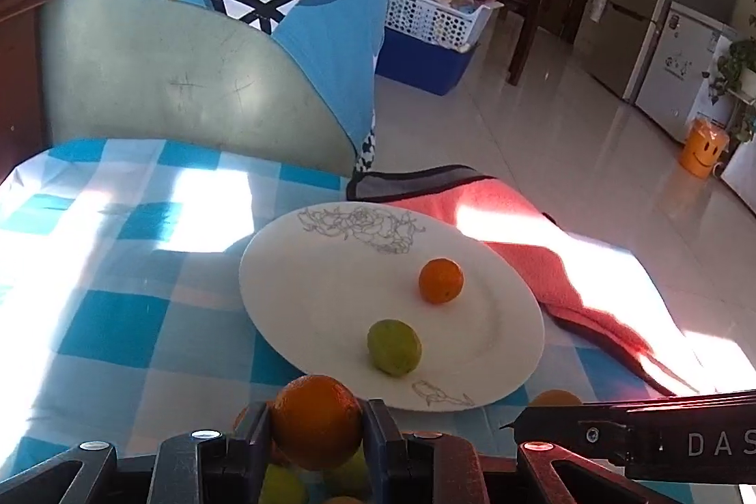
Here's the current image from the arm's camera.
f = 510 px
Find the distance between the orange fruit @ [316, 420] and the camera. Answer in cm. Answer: 13.6 cm
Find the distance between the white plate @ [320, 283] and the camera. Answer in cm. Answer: 33.7 cm
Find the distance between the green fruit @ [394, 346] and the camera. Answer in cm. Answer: 27.3 cm
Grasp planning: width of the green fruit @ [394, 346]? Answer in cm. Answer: 3.0 cm
